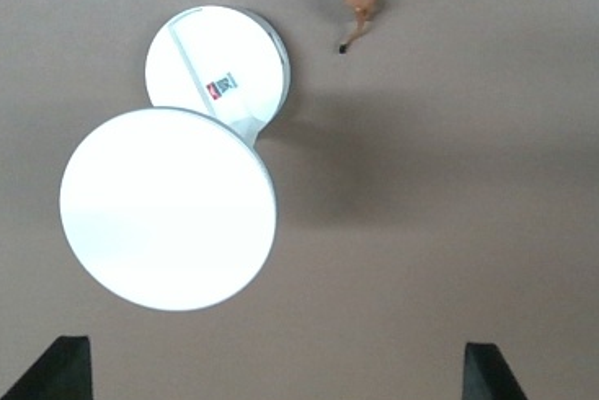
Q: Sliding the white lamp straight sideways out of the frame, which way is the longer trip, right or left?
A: right
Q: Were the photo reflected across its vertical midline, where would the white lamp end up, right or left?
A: right
